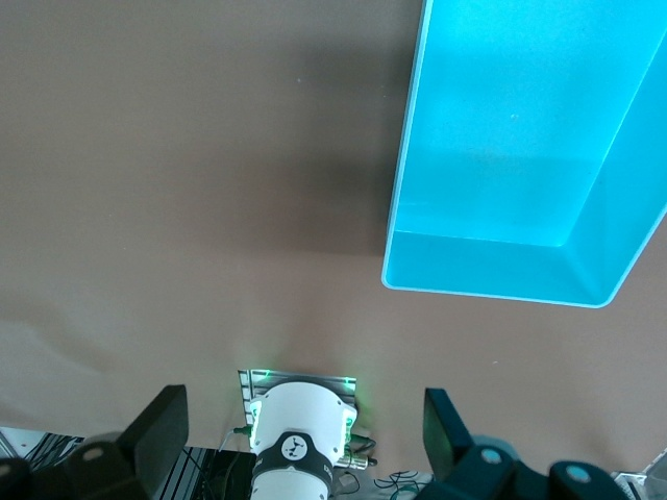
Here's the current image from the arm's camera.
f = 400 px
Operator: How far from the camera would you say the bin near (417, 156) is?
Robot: 44.4 cm
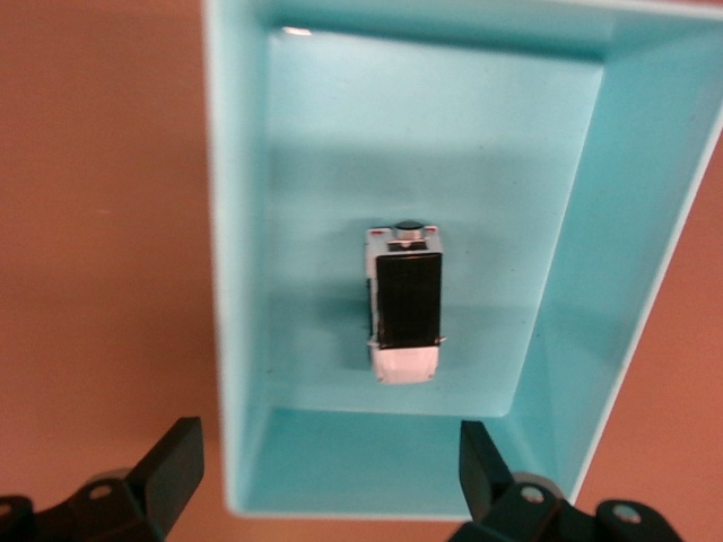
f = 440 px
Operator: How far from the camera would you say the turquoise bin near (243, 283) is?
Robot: 26.6 cm
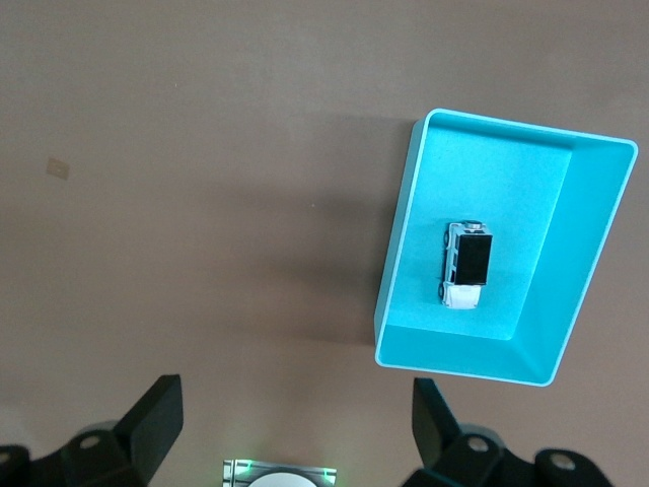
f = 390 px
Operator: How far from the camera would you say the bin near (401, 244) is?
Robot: 45.8 cm
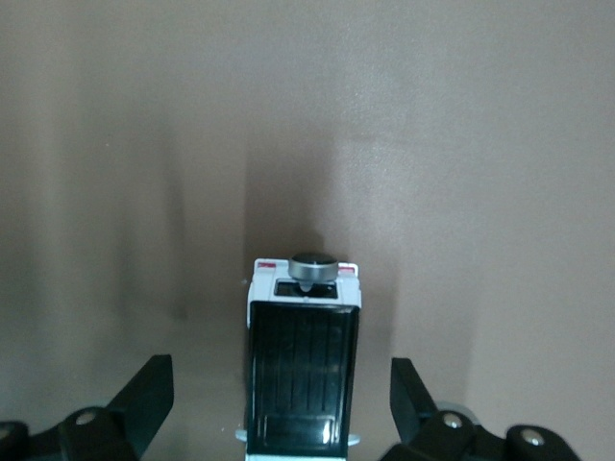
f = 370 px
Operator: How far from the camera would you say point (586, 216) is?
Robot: 19.2 cm
